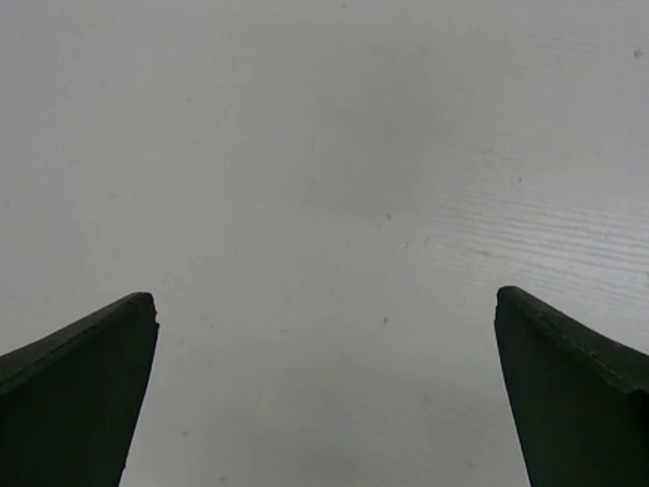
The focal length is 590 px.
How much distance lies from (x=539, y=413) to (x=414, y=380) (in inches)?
8.29

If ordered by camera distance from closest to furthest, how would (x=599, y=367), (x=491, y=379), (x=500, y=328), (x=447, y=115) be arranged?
(x=599, y=367) < (x=500, y=328) < (x=491, y=379) < (x=447, y=115)

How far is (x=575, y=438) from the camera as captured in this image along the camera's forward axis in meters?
0.10

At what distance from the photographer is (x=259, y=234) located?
357mm

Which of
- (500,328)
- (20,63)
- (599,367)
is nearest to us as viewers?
(599,367)

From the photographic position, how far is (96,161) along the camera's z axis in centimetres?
39.4

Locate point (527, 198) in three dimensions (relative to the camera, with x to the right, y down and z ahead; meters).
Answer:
(0.112, -0.025, 0.319)

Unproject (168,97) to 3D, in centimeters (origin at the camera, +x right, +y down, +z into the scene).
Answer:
(-10.2, -9.6, 38.7)

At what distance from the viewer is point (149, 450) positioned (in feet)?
1.17

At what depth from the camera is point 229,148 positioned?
0.37 meters

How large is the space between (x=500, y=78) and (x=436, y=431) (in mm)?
200

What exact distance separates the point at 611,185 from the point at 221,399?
250 millimetres

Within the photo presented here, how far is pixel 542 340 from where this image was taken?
0.11 m

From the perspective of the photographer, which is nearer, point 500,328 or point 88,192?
point 500,328

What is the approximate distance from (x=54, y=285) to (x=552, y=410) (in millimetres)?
356

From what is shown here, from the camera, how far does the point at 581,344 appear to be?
3.99 inches

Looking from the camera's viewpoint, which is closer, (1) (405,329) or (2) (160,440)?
(1) (405,329)

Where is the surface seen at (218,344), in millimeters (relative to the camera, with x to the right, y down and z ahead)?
(-63, 60, 354)

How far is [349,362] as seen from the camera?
333 mm

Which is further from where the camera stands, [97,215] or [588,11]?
[97,215]

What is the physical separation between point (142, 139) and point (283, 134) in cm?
9.8

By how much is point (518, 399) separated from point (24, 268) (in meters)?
0.36

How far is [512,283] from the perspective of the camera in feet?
1.03
